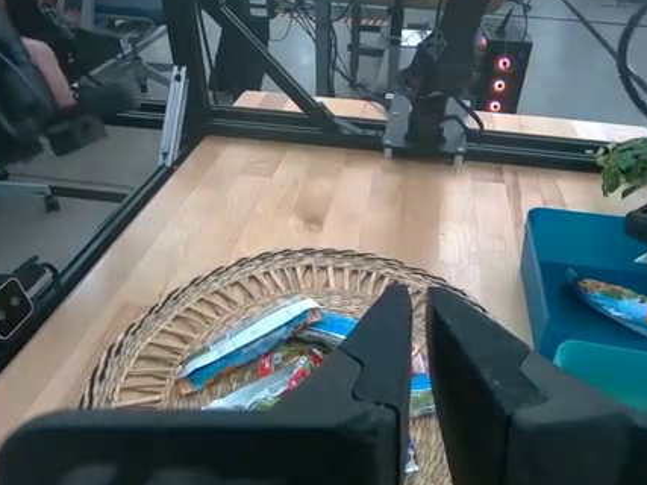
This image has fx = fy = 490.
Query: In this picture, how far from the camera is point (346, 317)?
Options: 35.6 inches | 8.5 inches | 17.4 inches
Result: 17.4 inches
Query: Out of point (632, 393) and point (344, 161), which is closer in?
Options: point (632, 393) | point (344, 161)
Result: point (632, 393)
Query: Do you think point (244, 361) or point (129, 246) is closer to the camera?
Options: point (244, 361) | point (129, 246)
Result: point (244, 361)
